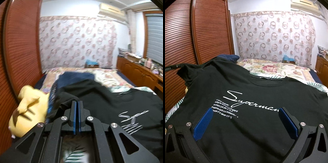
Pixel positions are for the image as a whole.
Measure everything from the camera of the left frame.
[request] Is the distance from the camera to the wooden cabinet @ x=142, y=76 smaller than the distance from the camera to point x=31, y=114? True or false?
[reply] False.
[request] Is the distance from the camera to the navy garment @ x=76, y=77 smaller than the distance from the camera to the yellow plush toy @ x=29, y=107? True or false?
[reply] True.
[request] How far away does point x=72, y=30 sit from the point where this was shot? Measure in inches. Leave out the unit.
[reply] 63.8
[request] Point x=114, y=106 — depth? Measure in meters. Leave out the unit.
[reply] 0.279
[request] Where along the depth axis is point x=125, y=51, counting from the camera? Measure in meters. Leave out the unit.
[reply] 1.838
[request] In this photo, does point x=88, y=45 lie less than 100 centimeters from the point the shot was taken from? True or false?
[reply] False.
